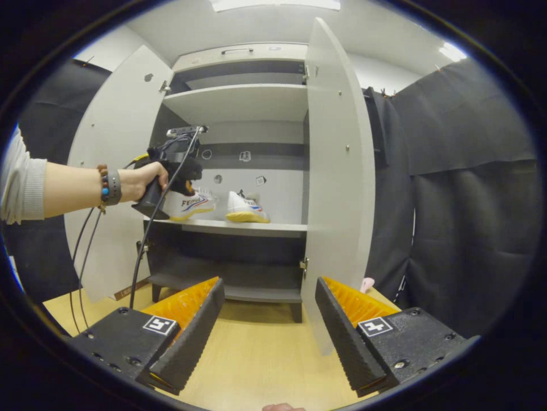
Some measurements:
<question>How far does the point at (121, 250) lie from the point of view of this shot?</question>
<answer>31.5 cm.</answer>
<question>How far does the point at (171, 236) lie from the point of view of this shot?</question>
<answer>57.2 cm.</answer>
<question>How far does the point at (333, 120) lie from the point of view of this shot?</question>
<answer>24.2 cm.</answer>
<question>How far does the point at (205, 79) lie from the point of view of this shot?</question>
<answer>51.9 cm.</answer>
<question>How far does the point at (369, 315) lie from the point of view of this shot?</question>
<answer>7.6 cm.</answer>
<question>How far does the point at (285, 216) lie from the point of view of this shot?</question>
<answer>68.6 cm.</answer>
